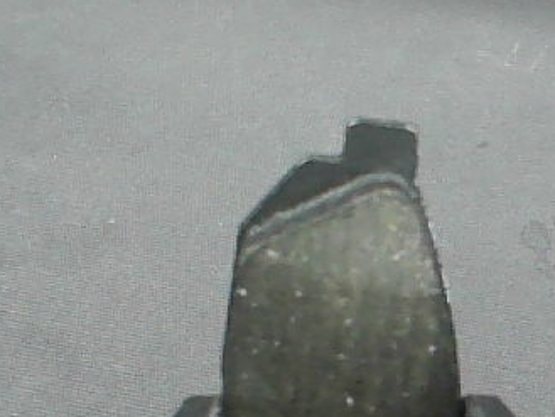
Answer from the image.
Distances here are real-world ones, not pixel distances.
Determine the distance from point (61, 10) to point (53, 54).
roughly 5.1cm
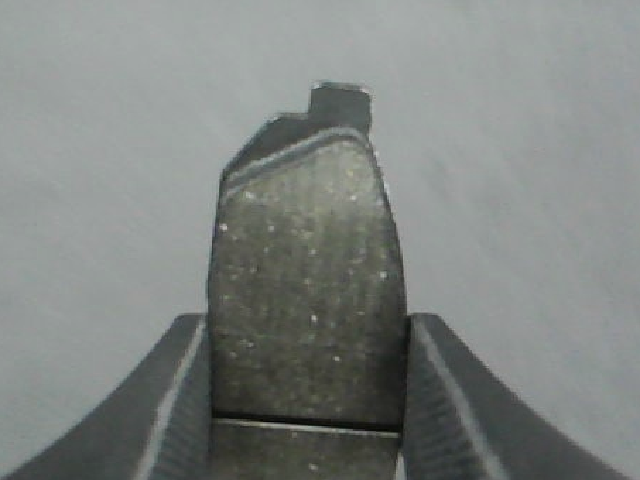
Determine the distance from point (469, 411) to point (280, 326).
roughly 3.0cm
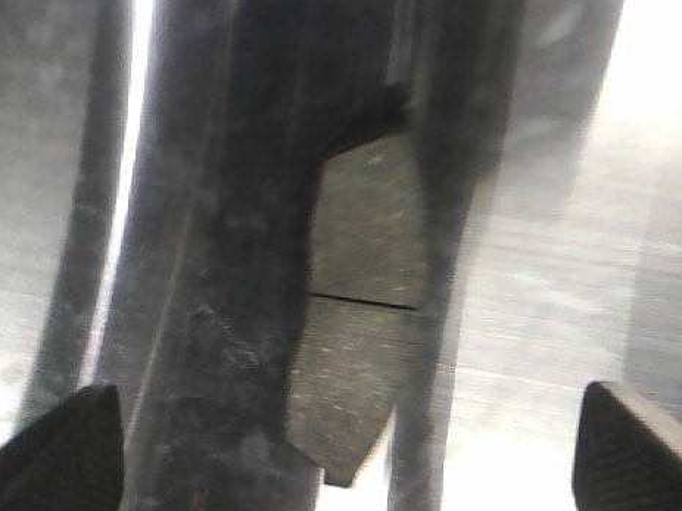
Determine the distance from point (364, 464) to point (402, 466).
roughly 1.5cm
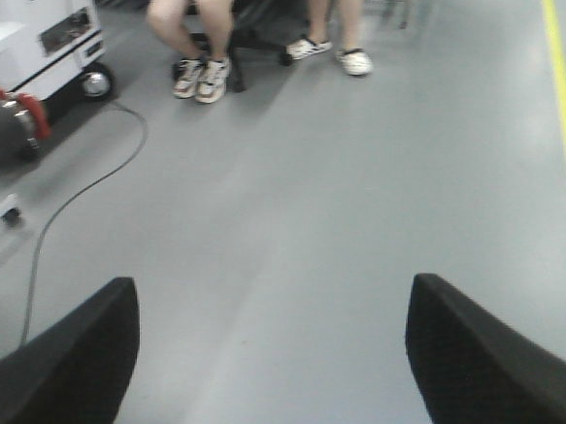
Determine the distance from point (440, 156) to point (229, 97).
roughly 99.1cm
